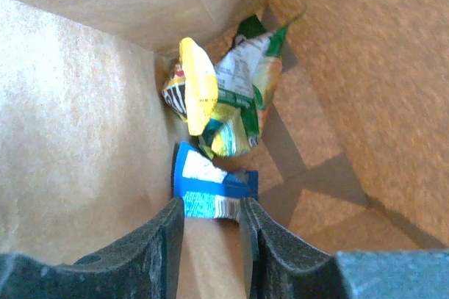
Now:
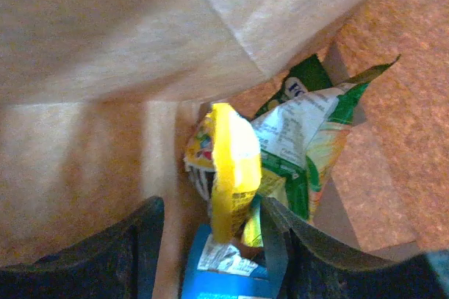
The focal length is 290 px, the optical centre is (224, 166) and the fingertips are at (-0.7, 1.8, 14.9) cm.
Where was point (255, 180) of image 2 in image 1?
[214, 91]
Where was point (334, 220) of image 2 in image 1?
[284, 146]
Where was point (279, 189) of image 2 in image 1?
[236, 116]
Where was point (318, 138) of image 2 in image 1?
[259, 70]
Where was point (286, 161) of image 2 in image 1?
[239, 95]
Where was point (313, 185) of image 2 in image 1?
[259, 106]
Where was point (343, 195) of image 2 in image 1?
[288, 125]
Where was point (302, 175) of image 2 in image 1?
[252, 104]
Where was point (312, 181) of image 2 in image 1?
[258, 102]
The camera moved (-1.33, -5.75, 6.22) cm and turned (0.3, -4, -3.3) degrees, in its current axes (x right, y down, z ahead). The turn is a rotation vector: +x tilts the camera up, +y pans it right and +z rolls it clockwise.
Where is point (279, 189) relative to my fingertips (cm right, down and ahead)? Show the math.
Same point in image 1: (236, 116)
Lens distortion: small
With the camera's turn undone = (236, 116) rotated by (-0.3, 4, 3.3) degrees = (259, 119)
Shift in y = 119 - 189 = -70 px
Pixels from centre = 119 - 166 = -47 px
Depth = (focal length * move down - pixels from centre * move ahead) / shift = (290 * (-5.75) - (-47) * 6.22) / (-70) = (-1667.5 - (-292.34)) / (-70) = -1375.16 / (-70) = 19.6 cm
Right of the camera = (x - centre x) * depth / focal length = (279 - 224) * 19.6 / 290 = 3.7 cm
Down from the camera = (y - centre y) * depth / focal length = (189 - 166) * 19.6 / 290 = 1.6 cm
Offset = (right, down, depth) - fingertips = (3.7, 1.6, 19.6) - (-0.7, 1.8, 14.9) = (4.4, -0.2, 4.7) cm
Is that point where the fingertips would close? no
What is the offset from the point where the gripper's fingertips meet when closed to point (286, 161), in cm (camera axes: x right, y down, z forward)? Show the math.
Same point in image 1: (239, 95)
Lens distortion: small
With the camera's turn undone = (239, 95) rotated by (-0.3, 4, 3.3) degrees = (263, 98)
Shift in y = 98 - 161 = -63 px
Pixels from centre = 98 - 166 = -68 px
Depth = (focal length * move down - pixels from centre * move ahead) / shift = (290 * (-5.75) - (-68) * 6.22) / (-63) = (-1667.5 - (-422.96)) / (-63) = -1244.54 / (-63) = 19.8 cm
Right of the camera = (x - centre x) * depth / focal length = (286 - 224) * 19.8 / 290 = 4.2 cm
Down from the camera = (y - centre y) * depth / focal length = (161 - 166) * 19.8 / 290 = -0.3 cm
Offset = (right, down, depth) - fingertips = (4.2, -0.3, 19.8) - (-0.7, 1.8, 14.9) = (4.9, -2.1, 4.9) cm
Is that point where the fingertips would close? no
